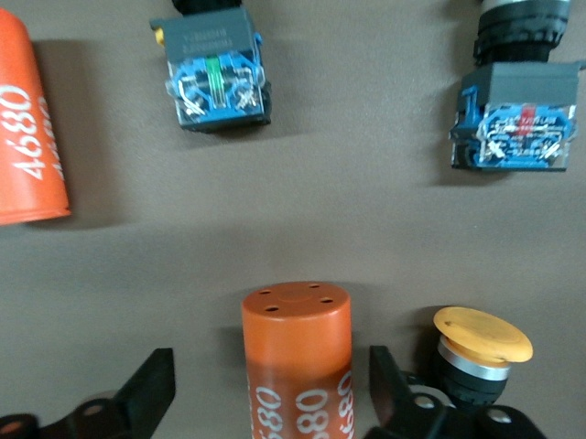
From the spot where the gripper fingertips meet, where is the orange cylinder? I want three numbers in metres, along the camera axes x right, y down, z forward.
(0.011, -0.012, -0.035)

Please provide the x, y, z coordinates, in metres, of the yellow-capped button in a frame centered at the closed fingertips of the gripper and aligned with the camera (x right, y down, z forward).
(0.084, -0.010, -0.024)

